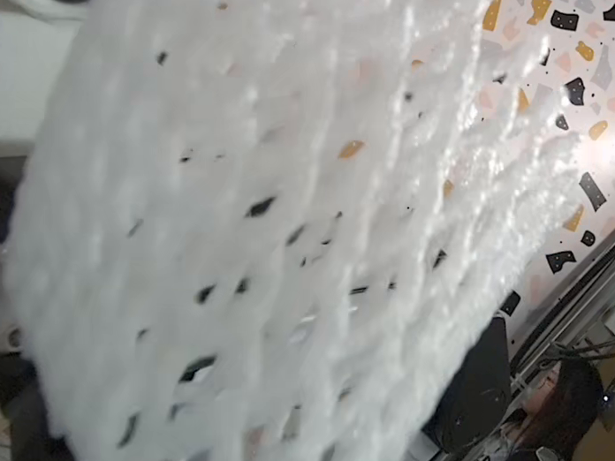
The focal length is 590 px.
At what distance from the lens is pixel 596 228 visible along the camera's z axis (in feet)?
2.62

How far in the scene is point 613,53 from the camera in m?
0.77

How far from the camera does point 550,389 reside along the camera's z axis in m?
0.77

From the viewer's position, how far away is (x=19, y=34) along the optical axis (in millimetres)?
197

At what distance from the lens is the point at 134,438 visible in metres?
0.07

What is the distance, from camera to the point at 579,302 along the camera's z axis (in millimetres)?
763
